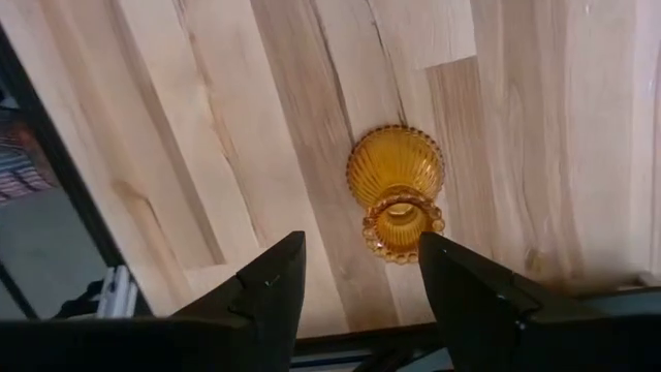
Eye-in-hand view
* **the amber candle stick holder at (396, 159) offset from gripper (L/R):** 28 mm right.
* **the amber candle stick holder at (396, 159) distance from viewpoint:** 216 mm.
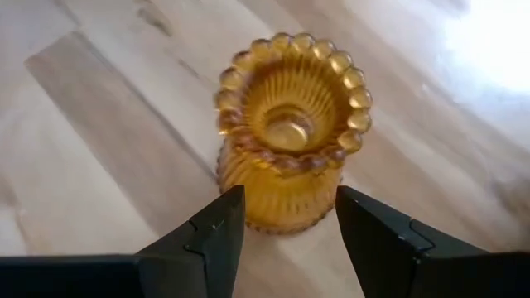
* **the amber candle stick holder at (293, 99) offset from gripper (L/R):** 2 mm left.
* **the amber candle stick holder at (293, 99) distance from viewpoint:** 99 mm.
